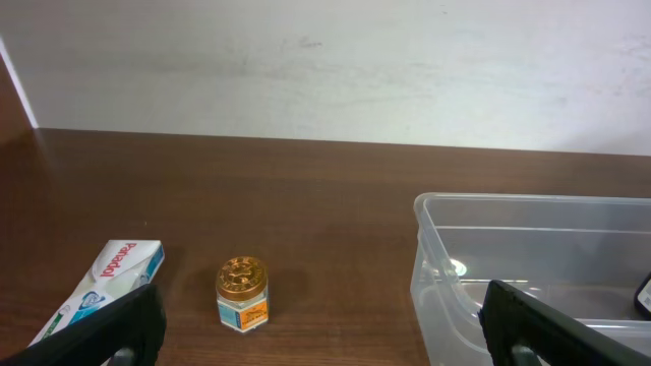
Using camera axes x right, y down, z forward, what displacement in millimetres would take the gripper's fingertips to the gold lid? (-66, 44, 159)
